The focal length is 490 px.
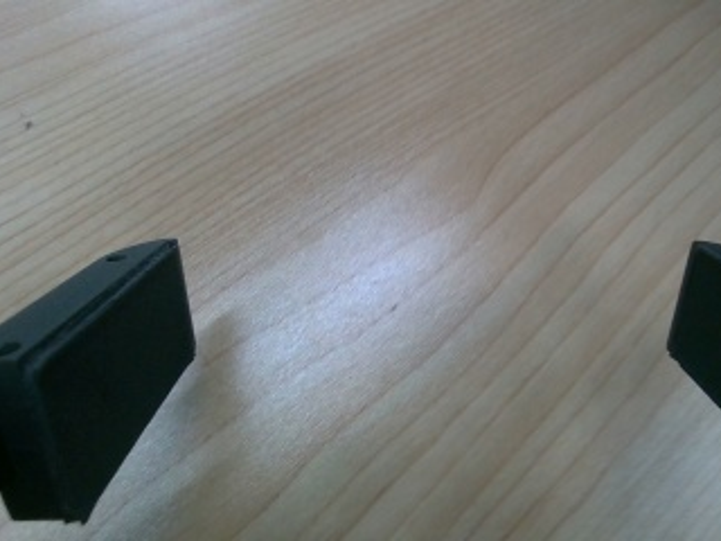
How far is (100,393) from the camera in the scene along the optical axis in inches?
2.64

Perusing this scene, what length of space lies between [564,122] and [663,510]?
0.331 ft

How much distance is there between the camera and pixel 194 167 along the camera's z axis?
0.127 metres

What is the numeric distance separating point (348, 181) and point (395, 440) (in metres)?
0.064

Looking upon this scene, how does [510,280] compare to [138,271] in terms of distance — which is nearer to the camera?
[138,271]

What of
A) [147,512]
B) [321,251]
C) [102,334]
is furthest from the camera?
[321,251]

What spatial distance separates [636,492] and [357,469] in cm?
6.1

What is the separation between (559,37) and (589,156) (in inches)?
1.72

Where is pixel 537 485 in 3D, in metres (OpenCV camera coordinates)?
(0.038, 0.046, 0.101)

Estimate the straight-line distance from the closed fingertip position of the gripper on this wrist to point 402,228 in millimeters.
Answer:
22

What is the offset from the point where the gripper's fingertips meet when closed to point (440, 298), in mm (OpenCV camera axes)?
(-1, 0, 4)

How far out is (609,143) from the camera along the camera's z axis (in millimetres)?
133

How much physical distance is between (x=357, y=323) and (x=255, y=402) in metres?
0.028

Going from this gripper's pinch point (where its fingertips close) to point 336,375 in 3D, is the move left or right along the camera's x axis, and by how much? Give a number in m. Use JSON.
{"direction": "left", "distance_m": 0.025}

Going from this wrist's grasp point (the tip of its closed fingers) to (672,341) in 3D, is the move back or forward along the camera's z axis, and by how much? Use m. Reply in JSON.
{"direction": "back", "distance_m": 0.027}

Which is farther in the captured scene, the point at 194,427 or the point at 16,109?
the point at 16,109

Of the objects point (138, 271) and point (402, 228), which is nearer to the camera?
point (138, 271)

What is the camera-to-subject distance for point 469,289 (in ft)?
0.382

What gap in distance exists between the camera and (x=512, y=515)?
3.91 inches

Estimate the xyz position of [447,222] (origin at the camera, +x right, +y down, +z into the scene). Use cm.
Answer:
(2.2, -1.2, 12.3)

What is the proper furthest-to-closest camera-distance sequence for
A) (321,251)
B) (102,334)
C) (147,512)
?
(321,251) → (147,512) → (102,334)

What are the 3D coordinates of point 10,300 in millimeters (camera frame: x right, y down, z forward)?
(-77, 7, 114)

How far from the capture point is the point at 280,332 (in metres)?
0.112

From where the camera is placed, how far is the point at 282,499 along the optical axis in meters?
0.100

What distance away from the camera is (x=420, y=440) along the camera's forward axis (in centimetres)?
10.4

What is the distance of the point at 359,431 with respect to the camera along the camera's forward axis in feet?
0.344

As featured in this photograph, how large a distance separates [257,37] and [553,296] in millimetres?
109
